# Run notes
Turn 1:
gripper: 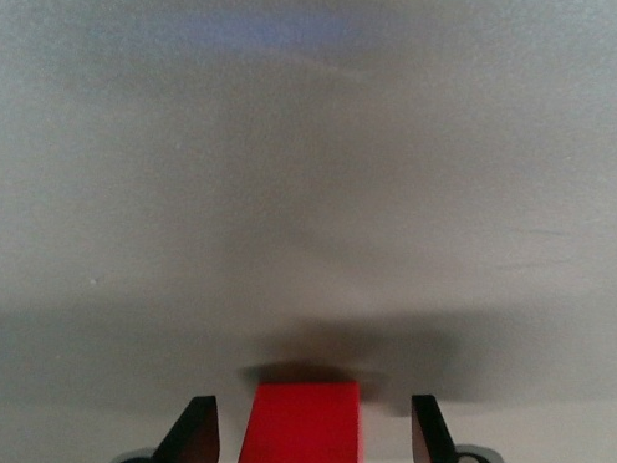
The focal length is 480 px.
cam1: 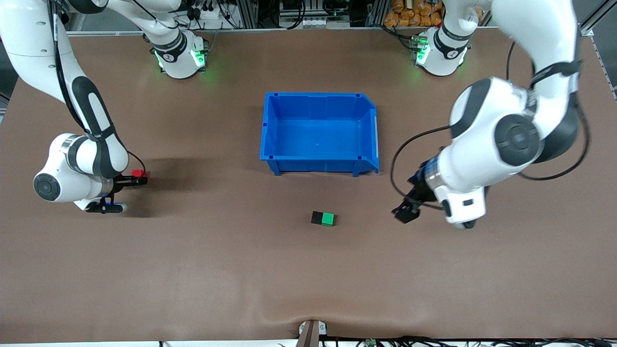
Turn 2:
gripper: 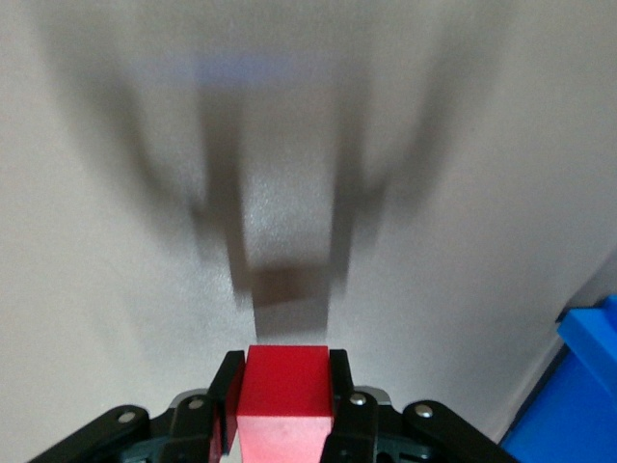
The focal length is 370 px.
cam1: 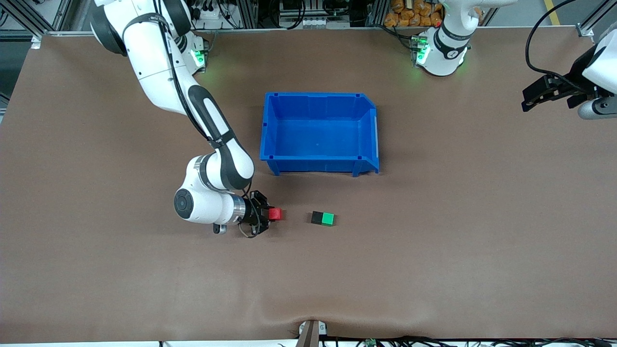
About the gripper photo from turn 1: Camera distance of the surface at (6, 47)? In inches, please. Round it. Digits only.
5

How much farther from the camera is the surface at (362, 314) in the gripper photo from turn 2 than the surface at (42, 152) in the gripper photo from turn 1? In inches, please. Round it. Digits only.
2

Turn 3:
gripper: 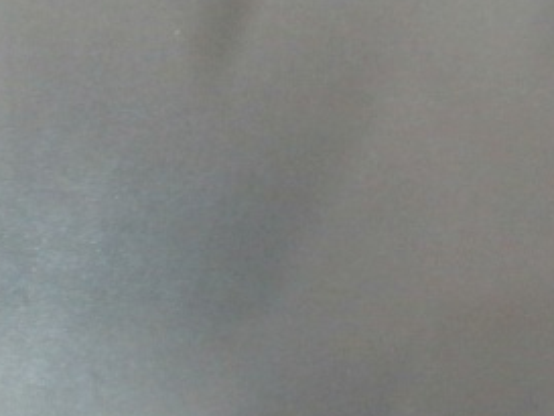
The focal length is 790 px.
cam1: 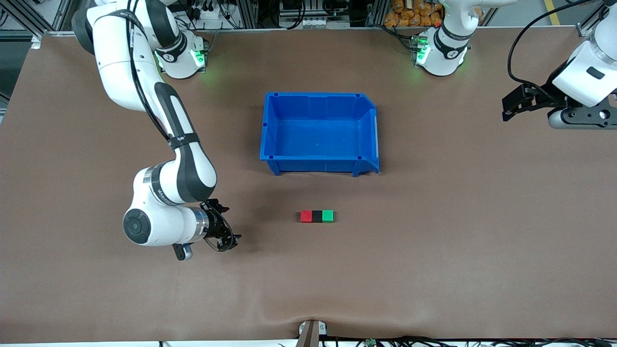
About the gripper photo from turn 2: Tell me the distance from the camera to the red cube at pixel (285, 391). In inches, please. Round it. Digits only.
5

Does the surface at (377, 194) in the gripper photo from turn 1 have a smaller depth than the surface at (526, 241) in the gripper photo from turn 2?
Yep

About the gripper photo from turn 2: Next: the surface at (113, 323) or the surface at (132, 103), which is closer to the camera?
surface at (132, 103)

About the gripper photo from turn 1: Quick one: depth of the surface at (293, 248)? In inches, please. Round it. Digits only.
5

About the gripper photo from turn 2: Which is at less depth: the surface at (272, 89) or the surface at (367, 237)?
surface at (272, 89)

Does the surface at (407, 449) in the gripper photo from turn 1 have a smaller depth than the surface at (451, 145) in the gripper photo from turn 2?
Nope

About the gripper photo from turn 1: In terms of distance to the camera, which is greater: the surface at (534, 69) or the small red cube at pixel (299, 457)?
small red cube at pixel (299, 457)

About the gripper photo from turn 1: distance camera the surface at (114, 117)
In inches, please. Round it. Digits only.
5

